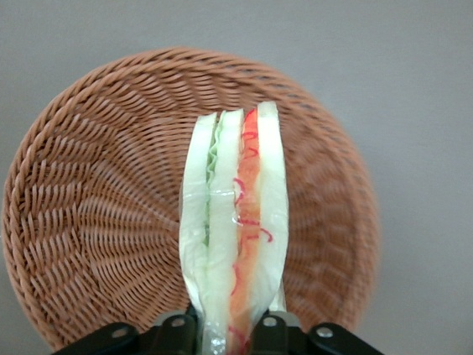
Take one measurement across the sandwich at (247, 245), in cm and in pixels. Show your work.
Actual span: about 4.4 cm
Endpoints: (179, 245), (287, 245)
Apparent span = 287 - 179 = 108 px
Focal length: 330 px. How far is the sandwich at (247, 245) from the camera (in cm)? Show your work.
Distance = focal length * actual span / apparent span = 330 * 4.4 / 108 = 13.4 cm
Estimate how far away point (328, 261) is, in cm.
27.9
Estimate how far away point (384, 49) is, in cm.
27.7
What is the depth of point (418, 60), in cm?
27.8
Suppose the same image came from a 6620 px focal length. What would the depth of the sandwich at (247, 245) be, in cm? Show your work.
Distance = focal length * actual span / apparent span = 6620 * 4.4 / 108 = 269.7 cm
